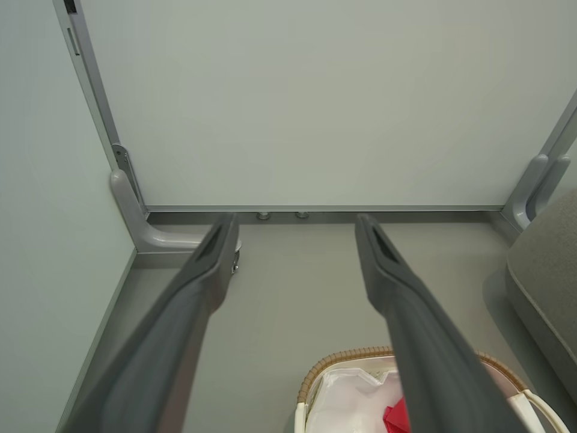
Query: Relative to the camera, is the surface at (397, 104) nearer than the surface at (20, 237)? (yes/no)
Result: No
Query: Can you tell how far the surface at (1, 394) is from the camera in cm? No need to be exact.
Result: 27
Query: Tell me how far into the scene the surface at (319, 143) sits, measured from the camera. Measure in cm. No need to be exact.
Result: 61
